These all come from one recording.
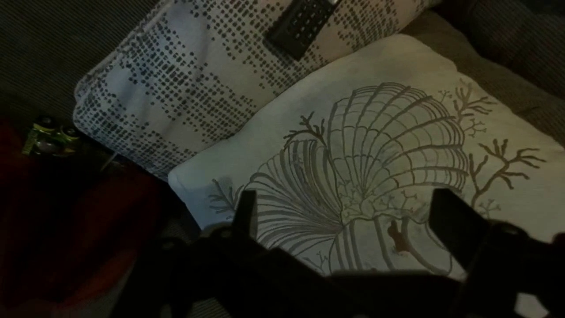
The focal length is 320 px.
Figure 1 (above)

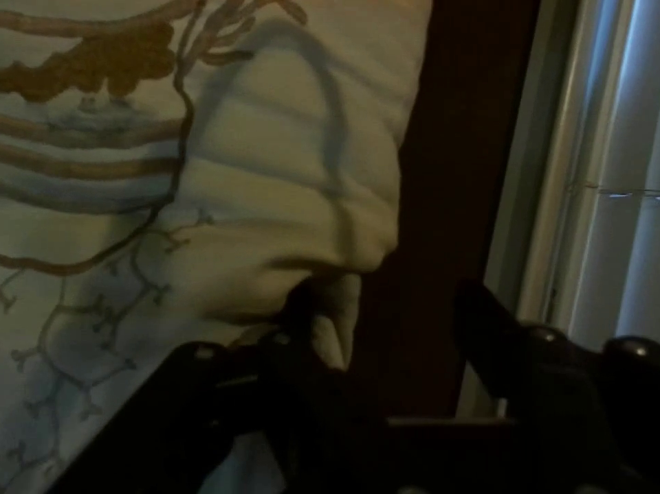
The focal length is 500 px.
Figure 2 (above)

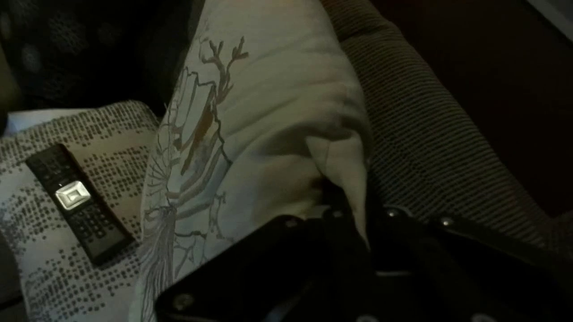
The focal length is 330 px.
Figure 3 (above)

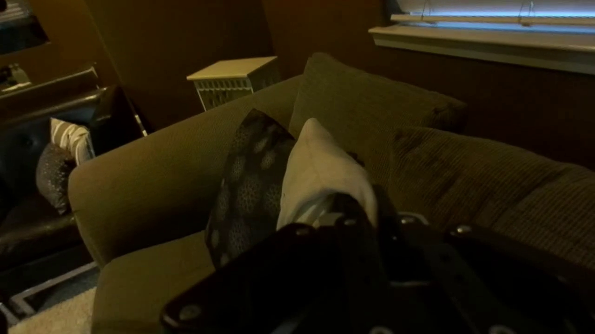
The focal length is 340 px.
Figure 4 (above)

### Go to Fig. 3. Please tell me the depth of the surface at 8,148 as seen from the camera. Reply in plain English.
Maybe 0.48 m.

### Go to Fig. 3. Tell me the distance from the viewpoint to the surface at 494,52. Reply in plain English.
Somewhere near 0.51 m.

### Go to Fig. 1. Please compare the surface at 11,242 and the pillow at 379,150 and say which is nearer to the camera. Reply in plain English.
The pillow at 379,150, I think.

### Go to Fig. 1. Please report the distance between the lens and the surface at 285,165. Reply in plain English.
0.41 m or so.

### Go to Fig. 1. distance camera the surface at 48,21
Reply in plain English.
It's roughly 0.49 m from the lens.

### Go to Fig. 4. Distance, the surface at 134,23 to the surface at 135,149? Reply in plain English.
approx 1.36 m

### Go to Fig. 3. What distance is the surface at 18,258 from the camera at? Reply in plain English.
Close to 0.43 m.

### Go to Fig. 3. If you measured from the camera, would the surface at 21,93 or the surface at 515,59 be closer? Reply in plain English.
The surface at 515,59 is nearer the lens.

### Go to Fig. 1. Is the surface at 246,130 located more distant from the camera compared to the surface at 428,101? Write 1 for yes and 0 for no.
1

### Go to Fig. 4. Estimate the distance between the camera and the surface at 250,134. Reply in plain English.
Around 1.01 m.

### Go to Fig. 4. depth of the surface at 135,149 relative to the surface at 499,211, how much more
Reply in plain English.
Approximately 0.81 m.

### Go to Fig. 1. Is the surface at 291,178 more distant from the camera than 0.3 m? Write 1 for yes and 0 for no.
1

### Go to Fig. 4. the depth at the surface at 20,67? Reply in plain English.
Looks like 2.48 m.

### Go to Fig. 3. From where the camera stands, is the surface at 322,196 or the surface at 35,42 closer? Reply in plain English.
the surface at 322,196

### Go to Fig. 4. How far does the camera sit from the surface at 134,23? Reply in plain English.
Around 2.17 m.

